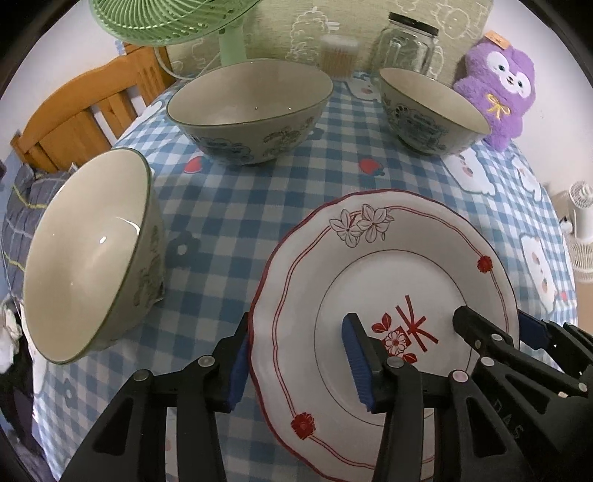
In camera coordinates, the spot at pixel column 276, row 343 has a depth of 99 mm.
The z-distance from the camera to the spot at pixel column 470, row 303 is 127 mm.
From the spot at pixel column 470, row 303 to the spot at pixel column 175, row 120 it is 234 mm.
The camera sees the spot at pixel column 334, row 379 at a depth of 112 mm.
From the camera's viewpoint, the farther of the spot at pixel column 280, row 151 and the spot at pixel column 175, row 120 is the spot at pixel column 280, row 151.
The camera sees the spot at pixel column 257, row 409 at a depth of 110 mm.
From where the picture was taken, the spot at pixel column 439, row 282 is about 137 mm away.
